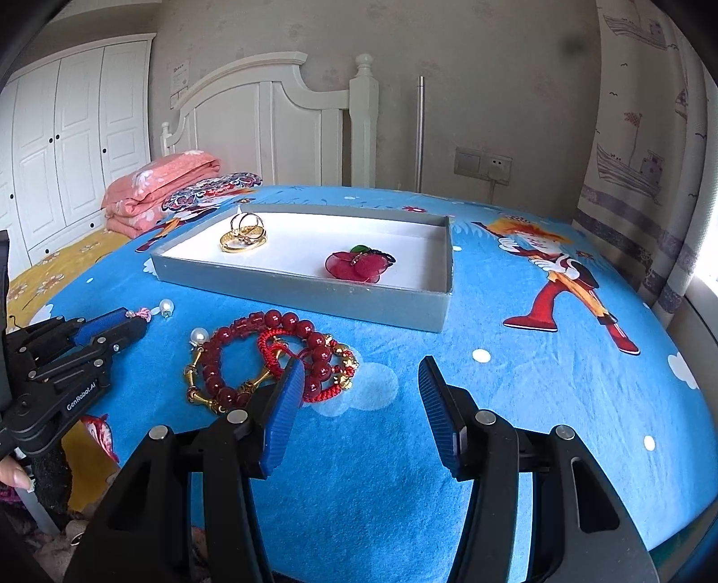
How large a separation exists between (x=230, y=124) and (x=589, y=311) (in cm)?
139.9

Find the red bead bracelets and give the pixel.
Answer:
[269, 359]

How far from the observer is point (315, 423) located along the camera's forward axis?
0.415 feet

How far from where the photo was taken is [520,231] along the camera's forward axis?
1.231 feet

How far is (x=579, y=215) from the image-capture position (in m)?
0.46

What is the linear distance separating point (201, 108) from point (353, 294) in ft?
5.03

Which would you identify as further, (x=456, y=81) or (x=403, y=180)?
(x=403, y=180)

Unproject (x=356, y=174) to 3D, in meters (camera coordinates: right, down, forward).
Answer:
(-0.007, -0.386, 0.855)

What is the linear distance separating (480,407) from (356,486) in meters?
0.08

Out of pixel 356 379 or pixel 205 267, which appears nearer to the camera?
pixel 356 379

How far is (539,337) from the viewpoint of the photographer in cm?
17.5

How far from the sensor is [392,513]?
0.285 ft

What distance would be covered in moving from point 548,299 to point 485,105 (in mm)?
710

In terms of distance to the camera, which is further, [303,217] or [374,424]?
[303,217]

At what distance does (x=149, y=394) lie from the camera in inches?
5.10

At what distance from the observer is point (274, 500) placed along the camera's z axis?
90 millimetres

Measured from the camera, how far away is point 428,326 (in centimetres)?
18.1

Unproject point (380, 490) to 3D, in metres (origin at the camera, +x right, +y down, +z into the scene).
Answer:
(0.009, 0.085, 0.096)
